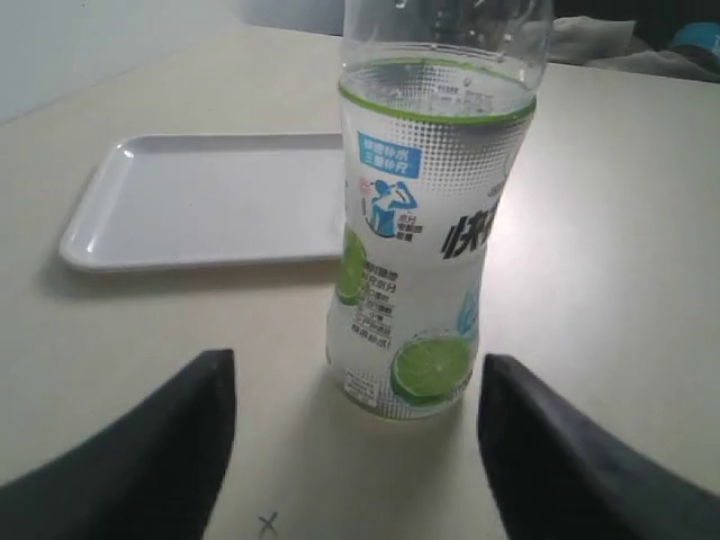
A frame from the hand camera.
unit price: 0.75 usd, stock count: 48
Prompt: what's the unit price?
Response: the unit price is 0.75 usd.

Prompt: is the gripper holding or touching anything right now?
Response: no, the gripper's fingers are open and not holding anything.

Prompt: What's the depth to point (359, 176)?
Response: 0.188 meters

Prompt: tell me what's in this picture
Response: a clear bottle with lime slices and chinese writing on its label stands on a pale table in front of open gripper fingers, with a light-coloured tray behind it.

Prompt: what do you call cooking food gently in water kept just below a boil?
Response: simmering

